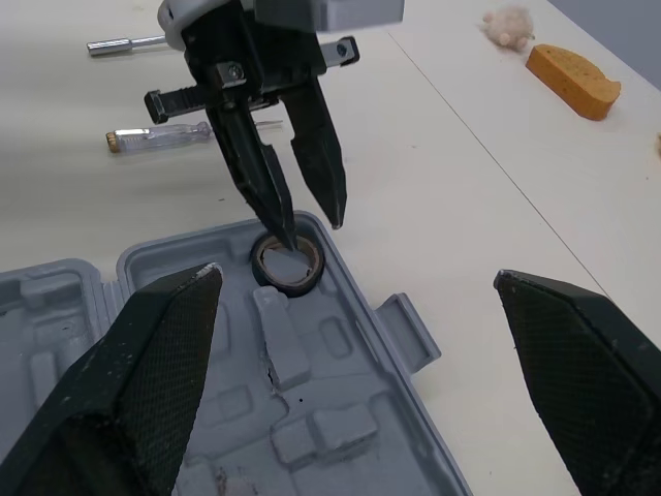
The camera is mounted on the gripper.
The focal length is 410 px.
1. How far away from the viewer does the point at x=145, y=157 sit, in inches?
11.1 inches
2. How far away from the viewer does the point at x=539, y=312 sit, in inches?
3.2 inches
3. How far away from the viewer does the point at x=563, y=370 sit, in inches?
2.9 inches
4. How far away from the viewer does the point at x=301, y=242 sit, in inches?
10.0 inches
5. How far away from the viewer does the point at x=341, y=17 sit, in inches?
4.8 inches
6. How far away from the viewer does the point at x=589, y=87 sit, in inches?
18.1 inches
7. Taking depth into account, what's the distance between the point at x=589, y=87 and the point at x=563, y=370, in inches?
19.9 inches
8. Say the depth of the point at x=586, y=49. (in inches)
23.6 inches
